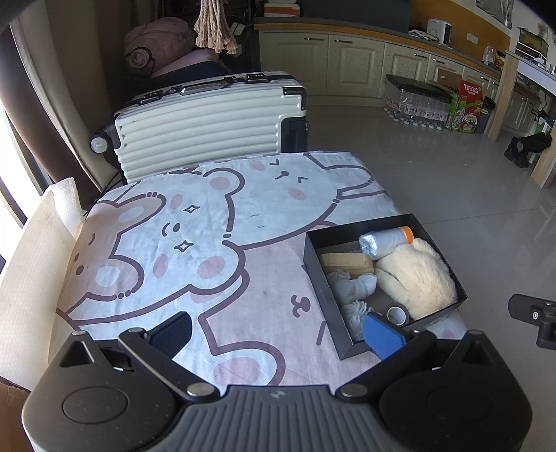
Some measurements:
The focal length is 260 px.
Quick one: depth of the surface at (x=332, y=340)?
13.4 inches.

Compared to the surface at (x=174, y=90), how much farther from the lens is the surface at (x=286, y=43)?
19.1 inches.

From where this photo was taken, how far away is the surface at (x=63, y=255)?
17.0 inches.

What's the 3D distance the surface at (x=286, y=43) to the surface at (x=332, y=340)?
53.6 inches.

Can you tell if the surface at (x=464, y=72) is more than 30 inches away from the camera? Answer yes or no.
Yes.

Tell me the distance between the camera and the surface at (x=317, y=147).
39.4 inches.

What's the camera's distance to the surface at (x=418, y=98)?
42.2 inches.

